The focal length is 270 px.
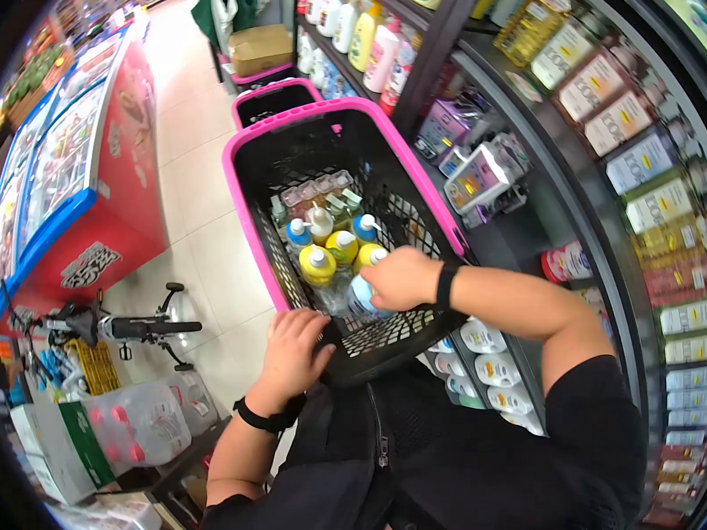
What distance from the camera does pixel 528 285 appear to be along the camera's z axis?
285 millimetres

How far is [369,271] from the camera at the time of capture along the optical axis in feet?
1.37

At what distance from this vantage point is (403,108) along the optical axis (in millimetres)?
562

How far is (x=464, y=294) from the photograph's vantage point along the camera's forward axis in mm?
313

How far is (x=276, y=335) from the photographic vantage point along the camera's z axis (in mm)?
391

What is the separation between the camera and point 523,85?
31.4cm

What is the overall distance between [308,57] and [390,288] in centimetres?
113.8

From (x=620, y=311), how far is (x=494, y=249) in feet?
1.30

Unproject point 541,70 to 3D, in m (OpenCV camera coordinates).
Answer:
(0.313, -0.338, 0.292)

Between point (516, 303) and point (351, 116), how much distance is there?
66.6cm

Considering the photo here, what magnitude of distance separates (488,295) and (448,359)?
99.3cm

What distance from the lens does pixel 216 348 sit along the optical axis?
120.6cm

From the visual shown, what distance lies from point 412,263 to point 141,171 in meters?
1.46

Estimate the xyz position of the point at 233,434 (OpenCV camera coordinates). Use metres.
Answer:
(-0.181, 0.245, 0.312)

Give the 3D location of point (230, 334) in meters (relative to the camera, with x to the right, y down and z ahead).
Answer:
(-0.606, 0.338, 1.209)

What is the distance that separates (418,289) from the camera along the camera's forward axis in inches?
13.90

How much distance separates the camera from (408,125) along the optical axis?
59.3 centimetres

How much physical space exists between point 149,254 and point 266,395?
122.5 cm
